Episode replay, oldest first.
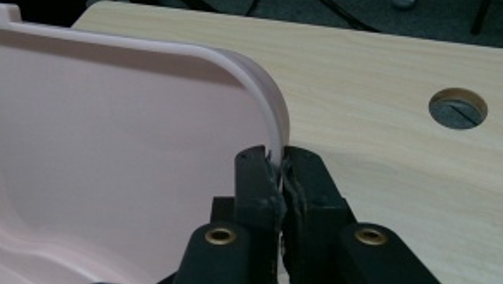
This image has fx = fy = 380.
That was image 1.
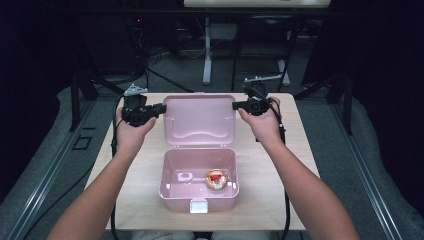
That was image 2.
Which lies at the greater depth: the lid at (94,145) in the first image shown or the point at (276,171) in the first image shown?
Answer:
lid at (94,145) in the first image shown
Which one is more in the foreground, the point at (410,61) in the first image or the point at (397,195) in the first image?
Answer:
point at (397,195) in the first image
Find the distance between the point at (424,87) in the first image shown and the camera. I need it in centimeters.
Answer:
37.8
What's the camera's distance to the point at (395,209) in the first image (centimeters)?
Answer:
31.7
